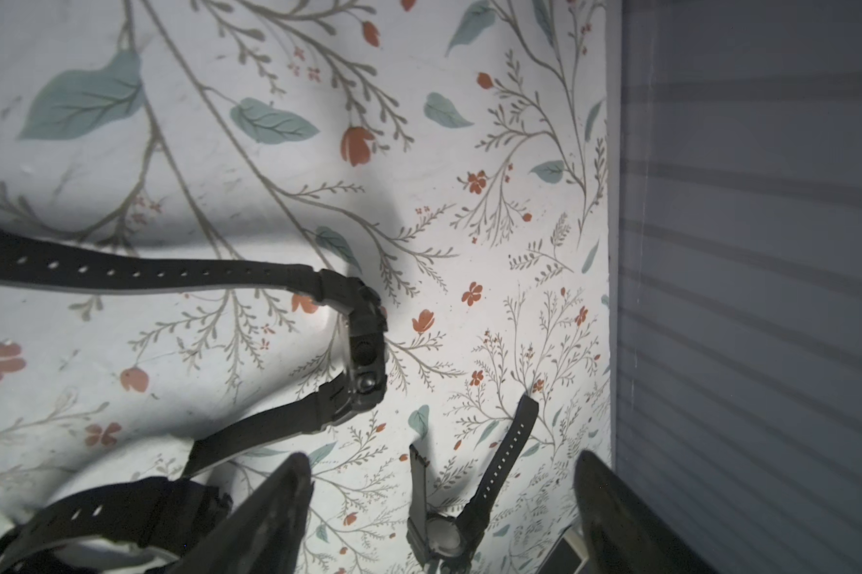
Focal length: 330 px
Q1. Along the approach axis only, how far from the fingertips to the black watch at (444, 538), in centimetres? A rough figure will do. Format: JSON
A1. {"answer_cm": 9}

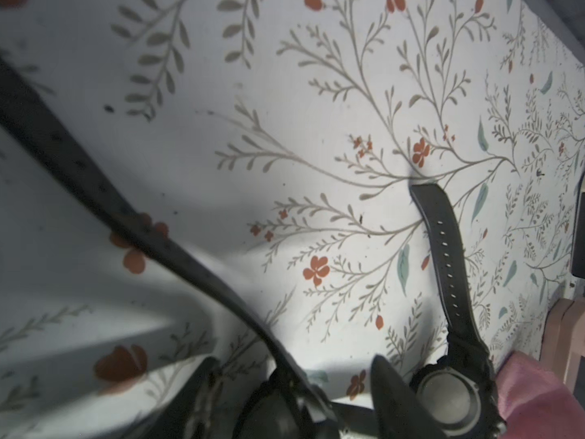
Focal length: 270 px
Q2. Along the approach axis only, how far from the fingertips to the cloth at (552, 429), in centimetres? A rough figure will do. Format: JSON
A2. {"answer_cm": 9}

